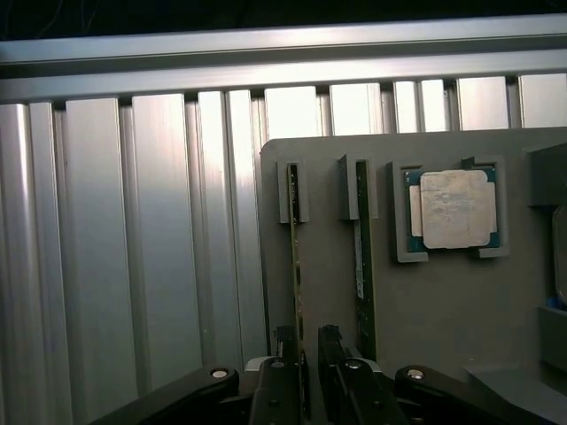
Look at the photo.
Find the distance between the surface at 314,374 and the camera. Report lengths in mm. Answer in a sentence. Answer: Relative to the camera, the surface at 314,374 sits at a depth of 196 mm.
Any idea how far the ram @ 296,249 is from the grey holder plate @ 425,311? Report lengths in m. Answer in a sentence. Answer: distance from the ram @ 296,249 to the grey holder plate @ 425,311 is roughly 0.086 m
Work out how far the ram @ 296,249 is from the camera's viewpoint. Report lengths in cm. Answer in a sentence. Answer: The ram @ 296,249 is at a depth of 19.5 cm.
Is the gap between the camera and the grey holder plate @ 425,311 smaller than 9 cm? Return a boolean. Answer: false
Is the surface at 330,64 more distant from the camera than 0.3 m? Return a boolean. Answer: false
